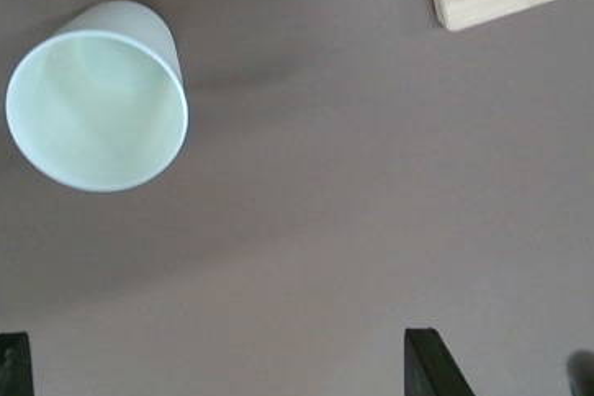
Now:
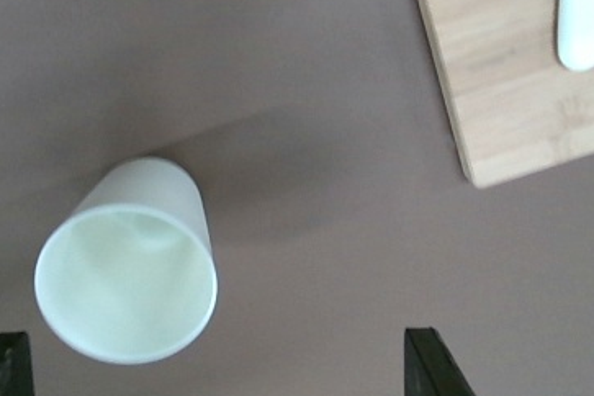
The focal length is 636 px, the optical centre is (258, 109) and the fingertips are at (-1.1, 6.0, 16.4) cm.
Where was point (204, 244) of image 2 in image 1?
[175, 74]
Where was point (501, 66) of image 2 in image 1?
out of view
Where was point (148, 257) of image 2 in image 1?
[121, 98]
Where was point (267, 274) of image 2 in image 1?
[240, 119]
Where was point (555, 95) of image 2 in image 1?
out of view
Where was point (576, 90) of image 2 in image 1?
out of view
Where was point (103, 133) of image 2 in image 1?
out of view
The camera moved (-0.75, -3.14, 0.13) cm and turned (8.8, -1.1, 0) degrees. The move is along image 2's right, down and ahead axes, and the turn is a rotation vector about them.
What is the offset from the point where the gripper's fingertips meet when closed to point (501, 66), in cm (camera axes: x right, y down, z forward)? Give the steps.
In image 1: out of view, so can't triangulate
Estimated depth ≈ 31.5 cm
Right of the camera = (x − centre x) × depth / focal length = (501 − 258) × 31.5 / 636 = 12.0 cm
Down from the camera = (y − centre y) × depth / focal length = (66 − 109) × 31.5 / 636 = -2.1 cm
From the fingertips = (right, down, depth) − fingertips = (12.0, -2.1, 31.5) − (-1.1, 6.0, 16.4) = (13.1, -8.1, 15.1) cm
Would the fingertips close on that exact spot? no
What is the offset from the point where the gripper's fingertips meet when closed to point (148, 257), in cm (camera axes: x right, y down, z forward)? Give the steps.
In image 1: (121, 98)
Lens distortion: small
Without the rotation = (121, 98) rotated by (-8.8, 1.1, 0) degrees = (133, 196)
Parallax in y = 196 − 257 = -61 px
Pixels from centre = 196 − 109 = 87 px
Depth = (focal length × move down − pixels from centre × move ahead) / parallax = (636 × (-3.14) − 87 × 0.13) / (-61) = (-1997.04 − 11.31) / (-61) = -2008.35 / (-61) = 32.9 cm
Right of the camera ≈ -5.8 cm
Down from the camera ≈ 7.8 cm
From the fingertips = (right, down, depth) − fingertips = (-5.8, 7.8, 32.9) − (-1.1, 6.0, 16.4) = (-4.7, 1.8, 16.5) cm
Would the fingertips close on that exact spot? no
